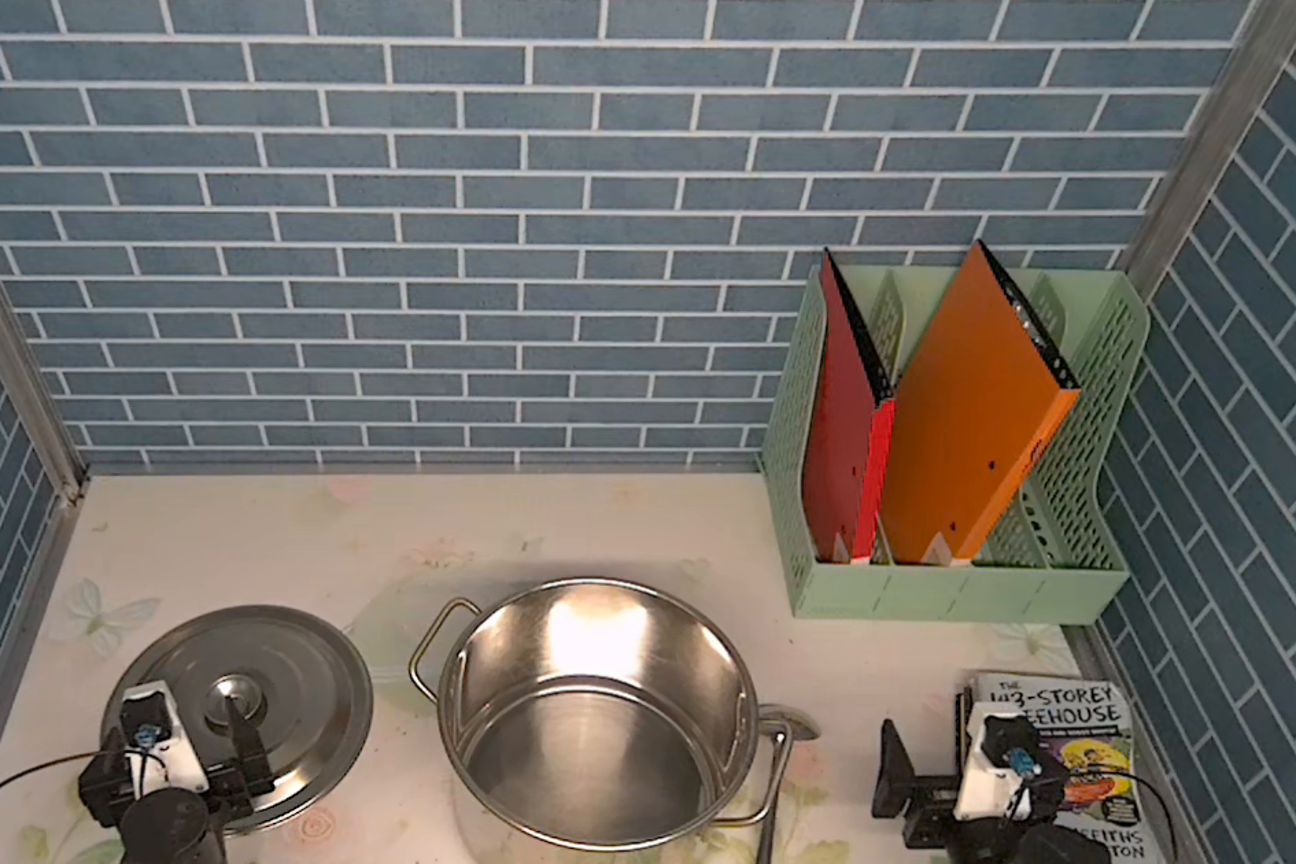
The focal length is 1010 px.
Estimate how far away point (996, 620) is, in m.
1.098
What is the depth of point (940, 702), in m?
1.037
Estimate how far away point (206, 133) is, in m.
0.940
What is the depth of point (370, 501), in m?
1.222
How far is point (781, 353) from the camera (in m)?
1.131
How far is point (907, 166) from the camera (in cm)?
97.0
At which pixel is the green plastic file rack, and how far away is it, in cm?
(1052, 552), 115.2 cm
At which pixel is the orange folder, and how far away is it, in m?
(974, 406), 1.010 m
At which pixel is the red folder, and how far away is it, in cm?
(844, 519), 102.8 cm
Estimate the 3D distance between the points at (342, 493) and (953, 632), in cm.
70.8
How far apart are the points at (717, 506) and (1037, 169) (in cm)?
47.4
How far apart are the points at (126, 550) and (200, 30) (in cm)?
55.9
